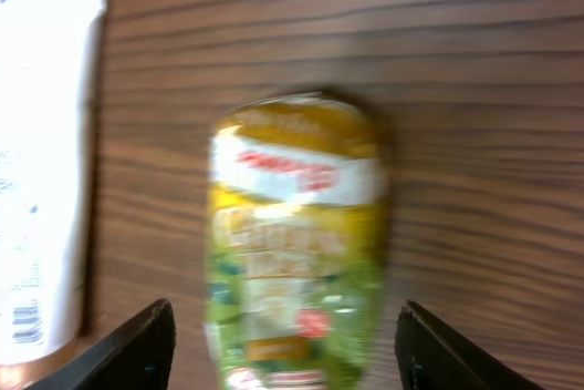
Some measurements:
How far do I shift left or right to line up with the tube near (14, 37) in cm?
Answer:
11.5 to the left
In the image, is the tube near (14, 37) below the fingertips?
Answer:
no
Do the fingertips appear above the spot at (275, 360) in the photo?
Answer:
yes
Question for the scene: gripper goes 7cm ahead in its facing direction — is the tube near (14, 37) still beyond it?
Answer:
yes
